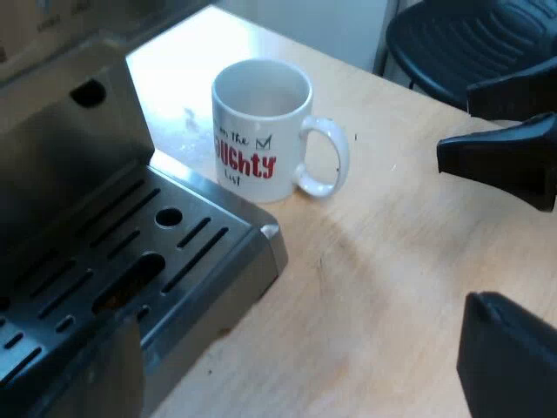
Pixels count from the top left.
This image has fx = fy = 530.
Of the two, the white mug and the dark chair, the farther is the dark chair.
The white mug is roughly 9.9 cm across.
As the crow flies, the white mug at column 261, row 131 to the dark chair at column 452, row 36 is 77.7 cm.
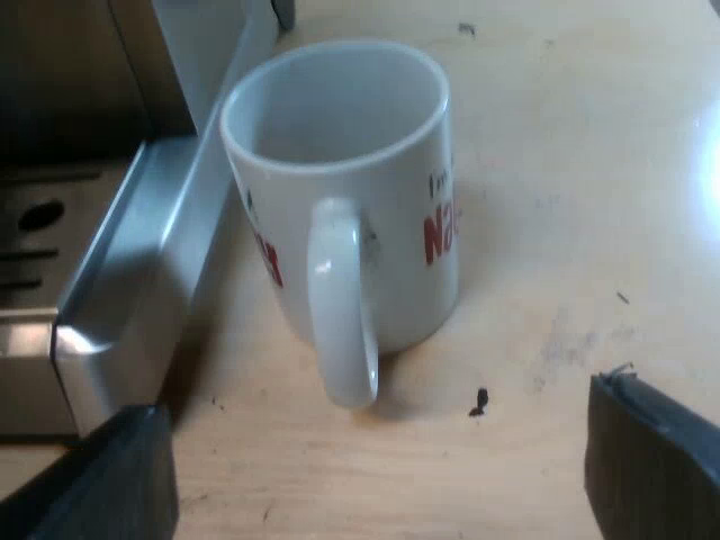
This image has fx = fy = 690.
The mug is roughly 7.6 cm across.
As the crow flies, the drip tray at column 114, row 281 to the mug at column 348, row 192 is 9.6 cm.
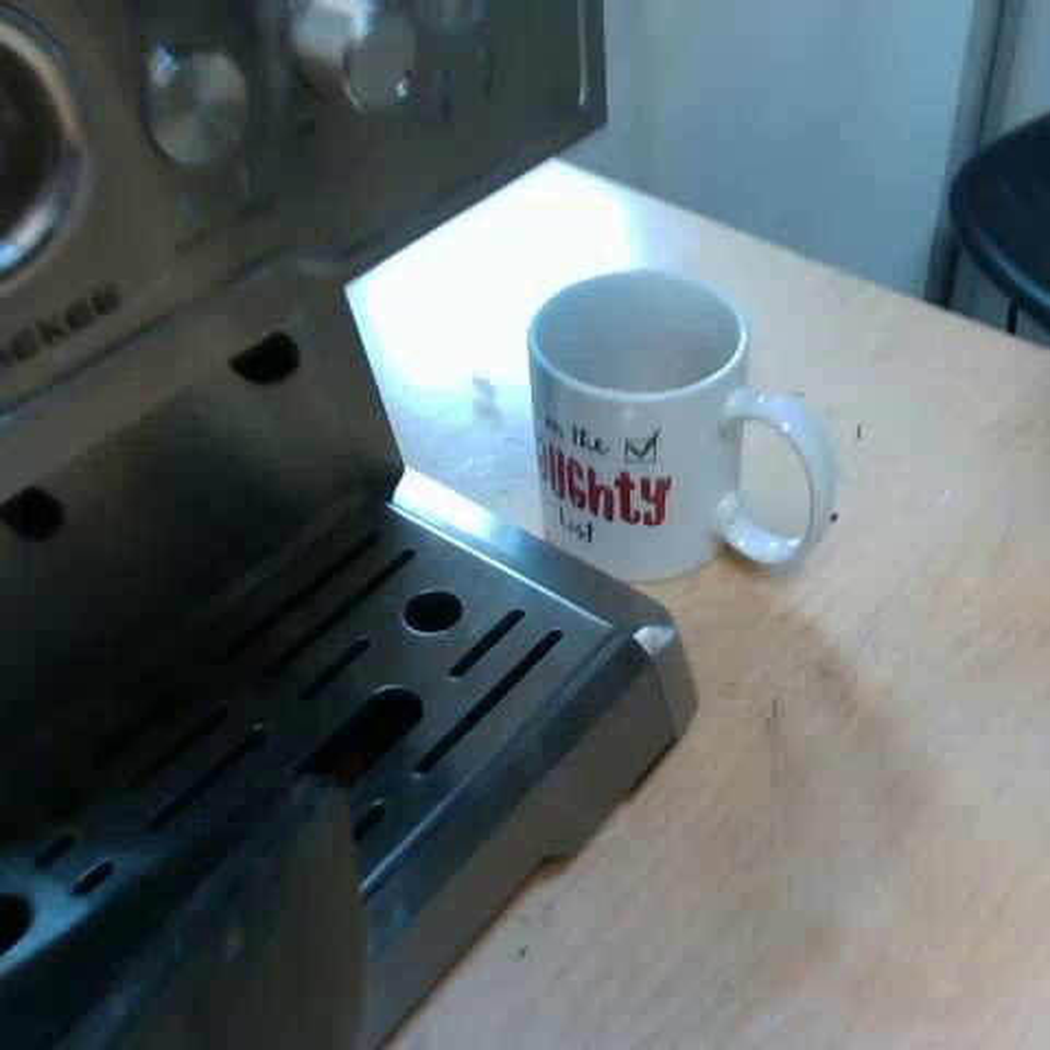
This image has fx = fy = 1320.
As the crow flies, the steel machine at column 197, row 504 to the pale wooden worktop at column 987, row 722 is 27.5 cm.
